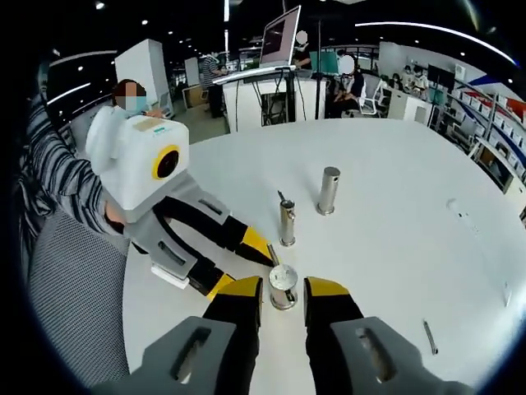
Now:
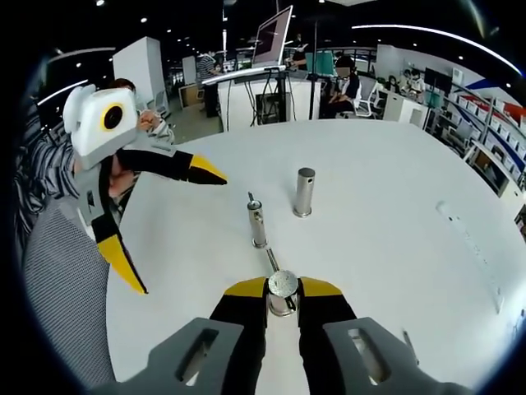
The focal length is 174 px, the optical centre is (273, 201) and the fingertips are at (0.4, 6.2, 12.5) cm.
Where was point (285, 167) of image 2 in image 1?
[303, 165]
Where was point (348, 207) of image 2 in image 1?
[367, 205]
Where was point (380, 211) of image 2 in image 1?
[397, 209]
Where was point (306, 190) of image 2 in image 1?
[331, 189]
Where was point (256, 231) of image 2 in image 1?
[285, 230]
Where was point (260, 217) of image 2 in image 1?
[293, 215]
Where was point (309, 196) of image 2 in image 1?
[333, 194]
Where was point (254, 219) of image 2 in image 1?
[286, 217]
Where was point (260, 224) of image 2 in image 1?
[291, 222]
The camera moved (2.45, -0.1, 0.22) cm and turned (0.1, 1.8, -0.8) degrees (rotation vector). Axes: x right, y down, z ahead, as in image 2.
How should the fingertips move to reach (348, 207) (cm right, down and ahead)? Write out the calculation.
Same point in image 1: (367, 205)
Lens distortion: too large to triangulate
Estimated depth: about 23.7 cm
Right of the camera: about 10.8 cm
Down from the camera: about 0.9 cm
From the fingertips = (right, down, depth) - fingertips = (10.8, 0.9, 23.7) - (0.4, 6.2, 12.5) = (10.4, -5.3, 11.2) cm
Between the fingers? no
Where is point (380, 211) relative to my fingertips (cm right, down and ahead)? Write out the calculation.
Same point in image 1: (397, 209)
Lens distortion: too large to triangulate
Estimated depth: about 22.8 cm
Right of the camera: about 16.3 cm
Down from the camera: about 1.6 cm
From the fingertips = (right, down, depth) - fingertips = (16.3, 1.6, 22.8) - (0.4, 6.2, 12.5) = (15.9, -4.6, 10.3) cm
Between the fingers? no
